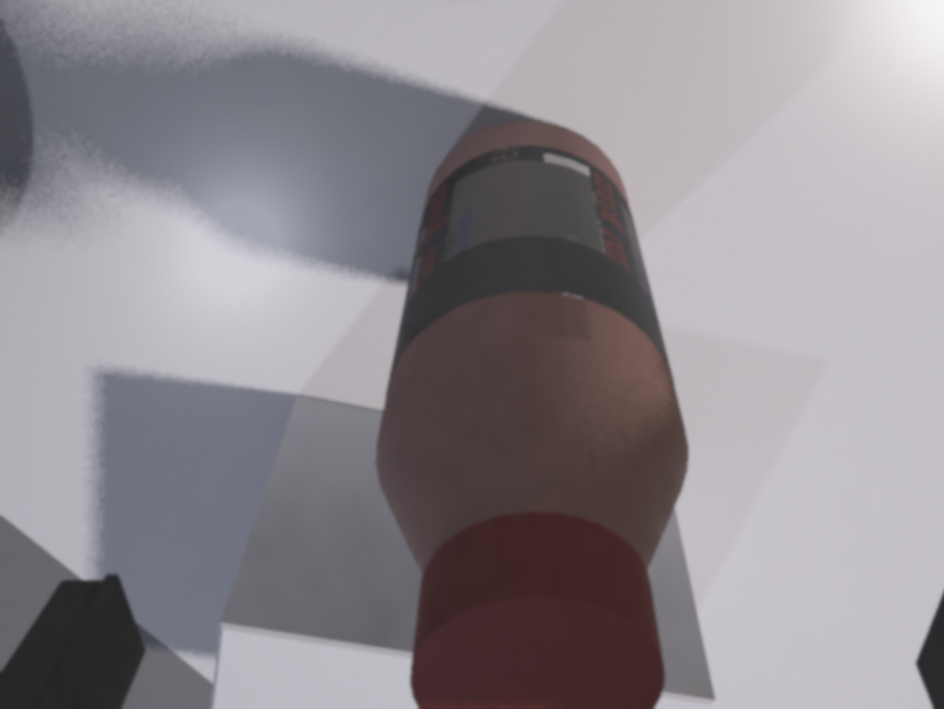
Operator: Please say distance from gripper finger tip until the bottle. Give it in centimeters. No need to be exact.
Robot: 3
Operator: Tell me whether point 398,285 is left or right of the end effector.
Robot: left
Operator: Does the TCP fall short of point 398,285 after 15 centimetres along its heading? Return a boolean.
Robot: False
